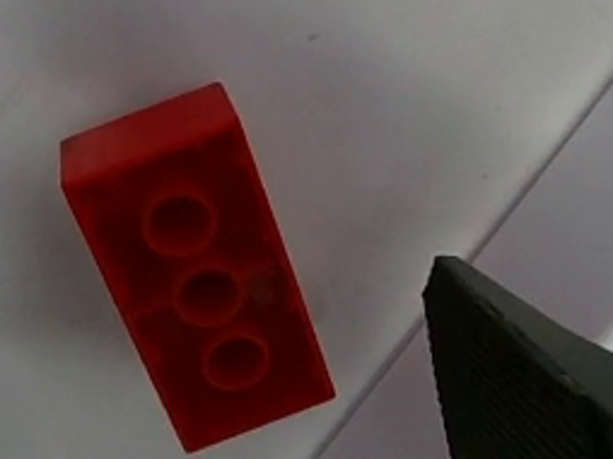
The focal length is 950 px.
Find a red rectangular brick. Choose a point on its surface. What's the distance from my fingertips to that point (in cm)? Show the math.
Where the fingertips would meet: pixel (188, 268), depth ≈ 14.9 cm
Red rectangular brick: pixel (194, 262), depth ≈ 16.4 cm
Ahead = object depth - fingertip depth = 16.4 - 14.9 = 1.5 cm
Right of the fingertips ≈ 0.0 cm
Down from the fingertips ≈ 0.1 cm
Distance = √(ahead² + right² + down²) = √(1.5² + 0.0² + 0.1²) = 1.5 cm
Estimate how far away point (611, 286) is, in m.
0.164
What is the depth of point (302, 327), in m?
0.175
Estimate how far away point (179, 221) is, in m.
0.163
